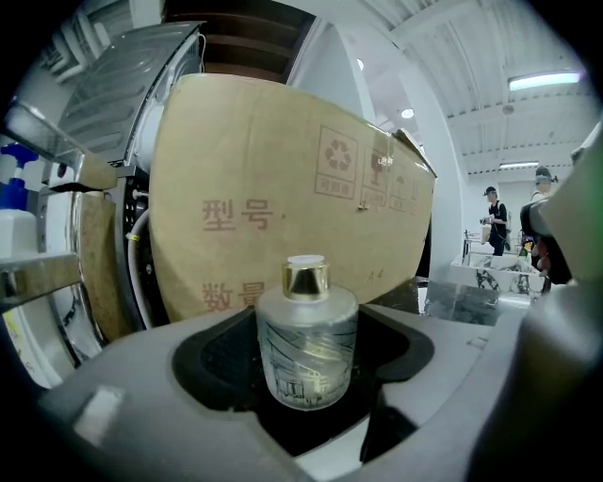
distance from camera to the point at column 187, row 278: 4.0 inches
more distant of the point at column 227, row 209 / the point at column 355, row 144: the point at column 355, row 144
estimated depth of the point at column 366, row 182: 6.1 inches
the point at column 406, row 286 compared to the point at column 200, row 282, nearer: the point at column 200, row 282
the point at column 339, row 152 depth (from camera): 5.2 inches
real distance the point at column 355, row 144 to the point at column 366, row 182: 1.8 inches
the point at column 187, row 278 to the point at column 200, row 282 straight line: 0.5 inches
